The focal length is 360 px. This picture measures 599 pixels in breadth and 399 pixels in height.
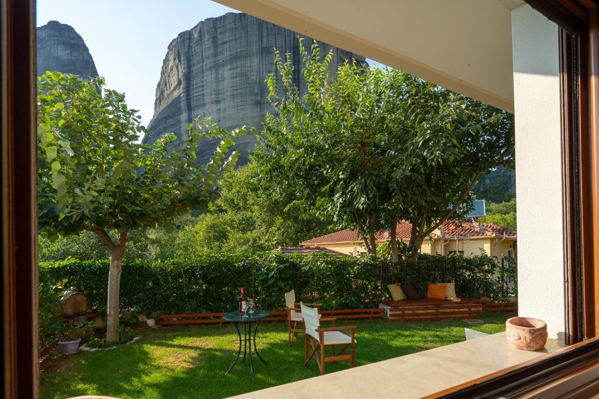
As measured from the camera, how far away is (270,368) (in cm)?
455

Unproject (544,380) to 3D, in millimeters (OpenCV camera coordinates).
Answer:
(740, 546, 1077)

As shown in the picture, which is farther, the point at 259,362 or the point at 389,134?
the point at 389,134

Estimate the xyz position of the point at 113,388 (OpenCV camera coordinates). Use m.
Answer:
(-2.08, 2.12, 3.98)

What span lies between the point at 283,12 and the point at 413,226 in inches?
305

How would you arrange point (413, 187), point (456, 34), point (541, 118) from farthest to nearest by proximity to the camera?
point (413, 187), point (456, 34), point (541, 118)

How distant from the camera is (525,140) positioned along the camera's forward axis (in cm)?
181

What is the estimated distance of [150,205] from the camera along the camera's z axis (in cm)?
558

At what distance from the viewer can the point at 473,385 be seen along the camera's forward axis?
97 centimetres

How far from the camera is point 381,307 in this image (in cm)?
751

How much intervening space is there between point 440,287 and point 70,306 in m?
7.23

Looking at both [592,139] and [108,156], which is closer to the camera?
[592,139]

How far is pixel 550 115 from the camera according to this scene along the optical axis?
167 centimetres

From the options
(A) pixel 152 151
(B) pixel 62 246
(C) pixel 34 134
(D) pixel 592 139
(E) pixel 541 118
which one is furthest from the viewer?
(B) pixel 62 246

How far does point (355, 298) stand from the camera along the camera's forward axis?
24.7 feet

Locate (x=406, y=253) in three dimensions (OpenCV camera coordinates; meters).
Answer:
(2.51, 1.27, 8.35)

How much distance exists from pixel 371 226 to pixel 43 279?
6.47m

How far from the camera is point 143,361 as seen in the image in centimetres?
488

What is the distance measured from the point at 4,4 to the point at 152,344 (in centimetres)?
614

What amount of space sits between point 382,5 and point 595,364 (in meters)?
1.77

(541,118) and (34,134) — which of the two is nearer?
(34,134)

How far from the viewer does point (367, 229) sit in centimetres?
799

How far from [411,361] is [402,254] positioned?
7140mm
